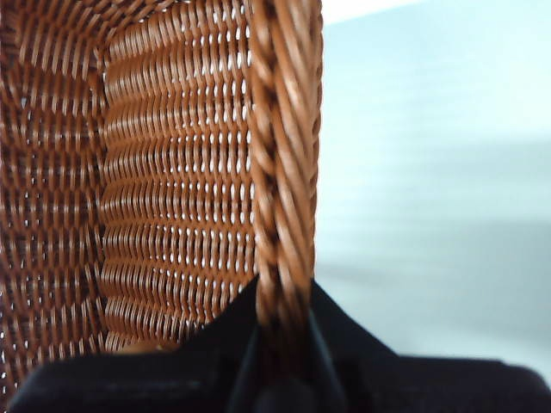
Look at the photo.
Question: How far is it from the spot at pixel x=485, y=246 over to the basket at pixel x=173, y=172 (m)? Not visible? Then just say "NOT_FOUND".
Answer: 0.188

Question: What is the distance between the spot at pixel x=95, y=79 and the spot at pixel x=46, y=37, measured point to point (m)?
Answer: 0.033

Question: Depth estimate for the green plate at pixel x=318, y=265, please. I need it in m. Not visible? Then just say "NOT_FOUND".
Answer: NOT_FOUND

